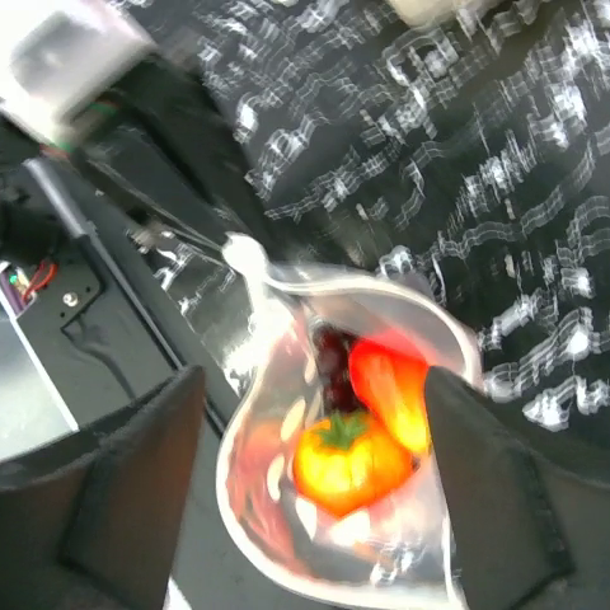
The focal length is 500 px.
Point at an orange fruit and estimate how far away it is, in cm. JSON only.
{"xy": [347, 464], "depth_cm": 31.4}
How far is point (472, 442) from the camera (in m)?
0.100
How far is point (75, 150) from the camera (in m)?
0.200
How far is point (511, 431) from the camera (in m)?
0.093
